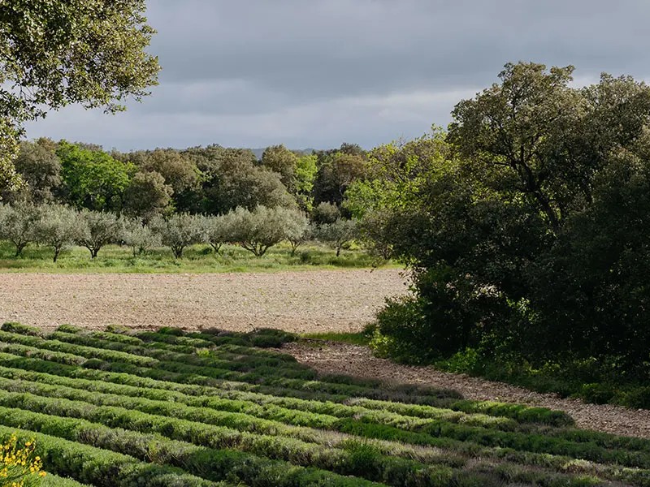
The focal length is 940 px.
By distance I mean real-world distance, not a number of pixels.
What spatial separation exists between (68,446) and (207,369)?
835cm

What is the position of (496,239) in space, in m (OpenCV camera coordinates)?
(4.18, -0.11, 24.56)

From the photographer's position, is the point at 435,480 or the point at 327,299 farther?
the point at 327,299

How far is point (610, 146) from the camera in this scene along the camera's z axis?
80.0 ft

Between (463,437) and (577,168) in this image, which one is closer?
(463,437)

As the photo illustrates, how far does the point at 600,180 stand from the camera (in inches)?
889

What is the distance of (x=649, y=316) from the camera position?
2145 cm

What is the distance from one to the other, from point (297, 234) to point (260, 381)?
45387 mm

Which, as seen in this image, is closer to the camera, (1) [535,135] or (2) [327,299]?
(1) [535,135]

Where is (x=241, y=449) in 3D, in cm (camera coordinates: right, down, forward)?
(-121, 298, 1357)

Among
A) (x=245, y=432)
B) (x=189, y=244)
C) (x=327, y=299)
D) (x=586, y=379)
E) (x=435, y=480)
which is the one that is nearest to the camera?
(x=435, y=480)

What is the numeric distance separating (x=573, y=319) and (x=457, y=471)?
36.9 ft

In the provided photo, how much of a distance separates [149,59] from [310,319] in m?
22.9

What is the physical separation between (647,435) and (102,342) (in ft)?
46.7

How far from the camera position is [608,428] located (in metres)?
17.9

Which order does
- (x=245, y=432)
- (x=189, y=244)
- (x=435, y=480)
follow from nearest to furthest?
1. (x=435, y=480)
2. (x=245, y=432)
3. (x=189, y=244)

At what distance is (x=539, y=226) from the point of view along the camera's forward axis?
24.5 meters

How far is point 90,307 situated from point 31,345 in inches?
395

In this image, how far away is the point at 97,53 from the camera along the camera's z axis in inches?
463

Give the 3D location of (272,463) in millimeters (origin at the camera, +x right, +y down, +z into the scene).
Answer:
(-705, 2923, 12538)

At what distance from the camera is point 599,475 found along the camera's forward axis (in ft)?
41.5

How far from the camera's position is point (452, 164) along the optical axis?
1173 inches

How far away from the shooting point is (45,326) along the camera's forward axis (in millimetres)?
28366
